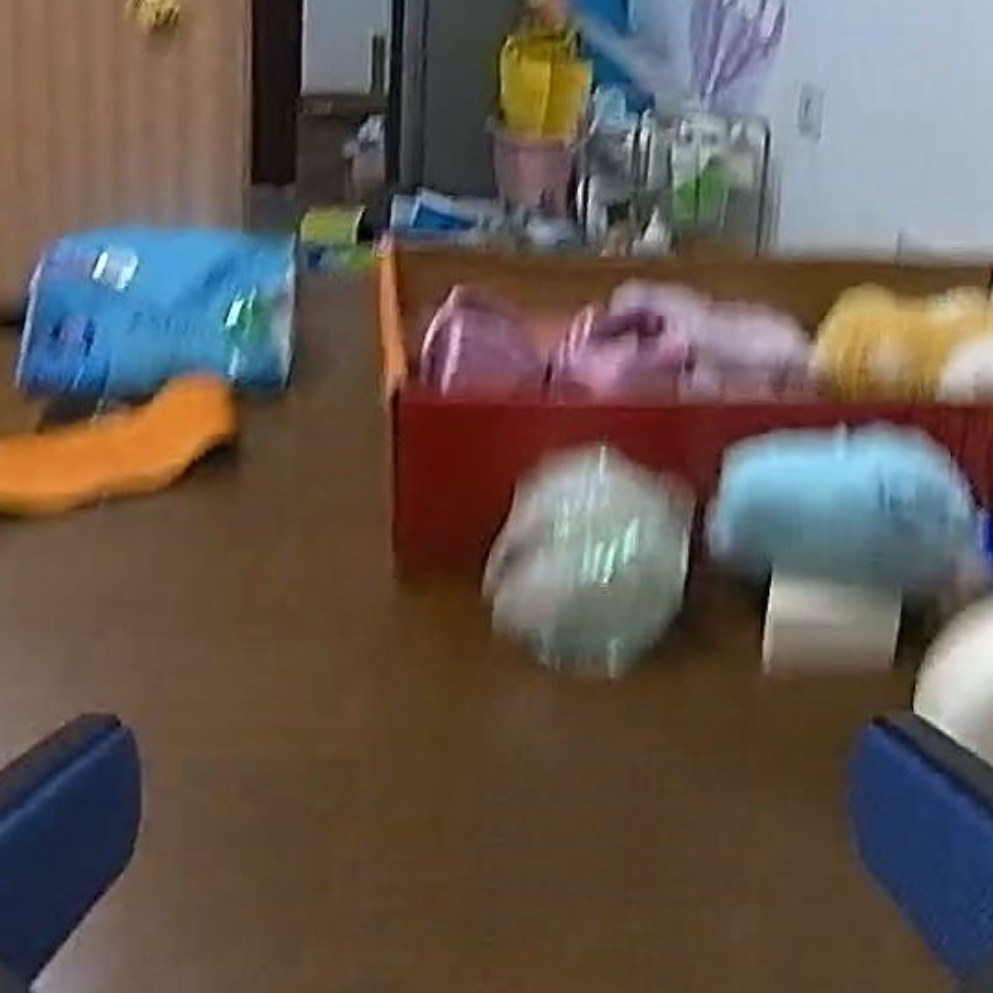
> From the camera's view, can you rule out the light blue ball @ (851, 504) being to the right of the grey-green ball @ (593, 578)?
no
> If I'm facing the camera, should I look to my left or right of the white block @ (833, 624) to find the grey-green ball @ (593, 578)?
right
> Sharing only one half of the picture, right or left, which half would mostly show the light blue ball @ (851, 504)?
right
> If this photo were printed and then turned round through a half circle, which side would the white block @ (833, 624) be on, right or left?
left
